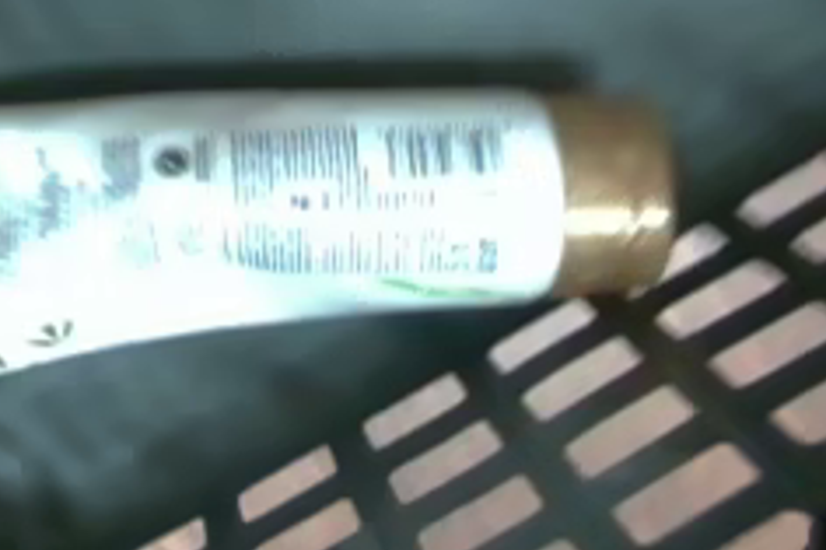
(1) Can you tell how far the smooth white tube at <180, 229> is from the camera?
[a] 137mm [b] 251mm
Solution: b
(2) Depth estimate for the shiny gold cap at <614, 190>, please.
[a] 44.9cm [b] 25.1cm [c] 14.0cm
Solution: b
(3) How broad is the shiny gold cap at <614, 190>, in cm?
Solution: 2.5cm.
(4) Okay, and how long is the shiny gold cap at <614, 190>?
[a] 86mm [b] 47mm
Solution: b
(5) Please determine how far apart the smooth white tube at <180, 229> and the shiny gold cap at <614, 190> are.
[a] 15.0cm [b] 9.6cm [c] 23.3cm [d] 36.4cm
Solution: b
